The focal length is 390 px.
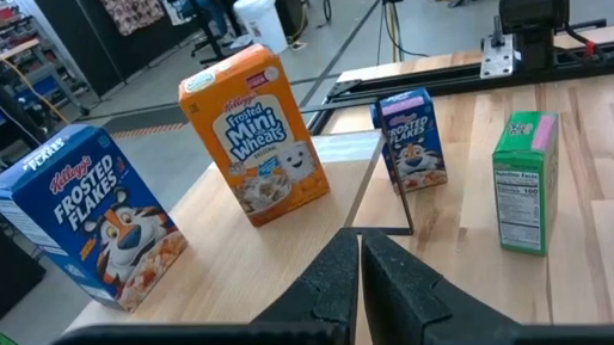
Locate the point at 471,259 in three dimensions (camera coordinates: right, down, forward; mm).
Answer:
(172, 91, 396)

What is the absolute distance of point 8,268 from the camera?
210.3cm

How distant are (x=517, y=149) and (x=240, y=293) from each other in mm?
251

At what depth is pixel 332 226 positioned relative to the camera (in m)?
0.291

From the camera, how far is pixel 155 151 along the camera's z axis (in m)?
3.142

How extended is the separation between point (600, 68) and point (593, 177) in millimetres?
246

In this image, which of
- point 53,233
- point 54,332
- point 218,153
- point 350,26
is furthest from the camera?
point 350,26

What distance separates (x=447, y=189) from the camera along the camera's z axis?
0.492m

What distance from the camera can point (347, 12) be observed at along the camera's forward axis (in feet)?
14.901

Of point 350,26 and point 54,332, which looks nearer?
point 54,332

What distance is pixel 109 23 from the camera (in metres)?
4.788

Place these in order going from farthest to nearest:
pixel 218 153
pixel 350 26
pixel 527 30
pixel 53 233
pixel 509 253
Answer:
pixel 350 26, pixel 527 30, pixel 509 253, pixel 218 153, pixel 53 233

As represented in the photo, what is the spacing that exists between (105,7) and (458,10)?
401.5cm

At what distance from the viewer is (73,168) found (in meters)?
0.257

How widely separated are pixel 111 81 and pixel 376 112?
16.977 feet

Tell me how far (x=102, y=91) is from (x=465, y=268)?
5213 millimetres

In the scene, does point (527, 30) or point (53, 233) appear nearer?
point (53, 233)

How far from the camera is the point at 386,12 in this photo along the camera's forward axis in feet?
4.049

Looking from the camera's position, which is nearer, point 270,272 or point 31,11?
point 270,272

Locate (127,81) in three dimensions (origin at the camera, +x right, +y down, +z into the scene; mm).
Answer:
(-2322, -1175, 5102)

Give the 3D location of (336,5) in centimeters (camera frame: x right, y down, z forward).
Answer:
(37.8, -213.7, 494.3)

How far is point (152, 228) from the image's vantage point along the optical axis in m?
0.306

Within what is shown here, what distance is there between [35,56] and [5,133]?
82.1 centimetres
